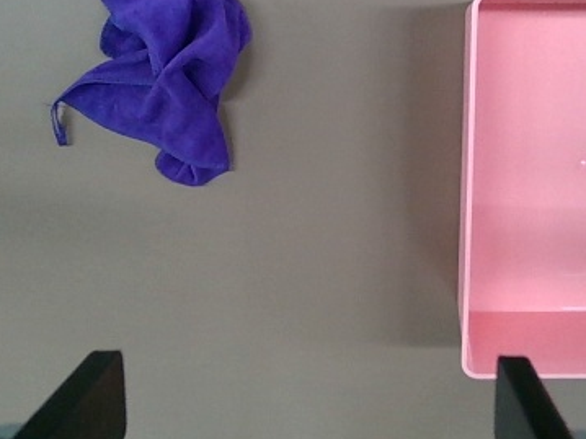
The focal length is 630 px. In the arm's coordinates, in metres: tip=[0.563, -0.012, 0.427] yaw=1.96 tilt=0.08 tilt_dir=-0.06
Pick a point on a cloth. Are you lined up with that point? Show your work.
Cloth: at (168, 80)
Spot straight below the gripper: (358, 113)
Gap right in the picture ≈ -0.161 m
Gap up in the picture ≈ 0.038 m
Picture right, in the arm's axes = (cos(yaw), sin(yaw)) = (cos(1.96), sin(1.96)) = (-0.379, 0.925)
Picture up, in the arm's axes = (-sin(yaw), cos(yaw)) = (-0.925, -0.379)
Move = gap right * picture right + gap up * picture up = -0.161 * (-0.379, 0.925) + 0.038 * (-0.925, -0.379) = (0.026, -0.163) m
New position = tip + move = (0.563, -0.012) + (0.026, -0.163) = (0.589, -0.175) m
Distance to move = sqrt(0.026^2 + (-0.163)^2) = 0.165 m
Lined up (within 0.02 m)? 0.165 >= 0.02, so no
